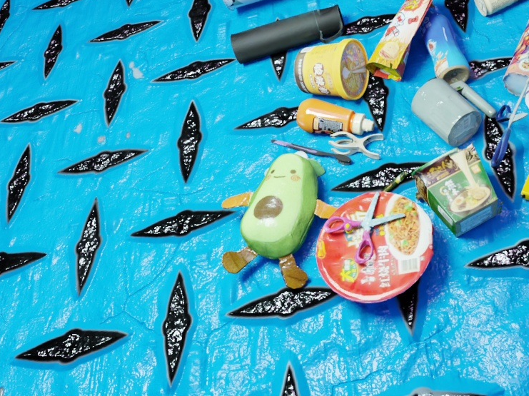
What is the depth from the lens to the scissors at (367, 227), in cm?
104.8
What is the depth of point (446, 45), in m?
1.26
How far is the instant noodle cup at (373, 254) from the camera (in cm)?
106.1
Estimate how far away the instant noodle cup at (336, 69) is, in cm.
129.4
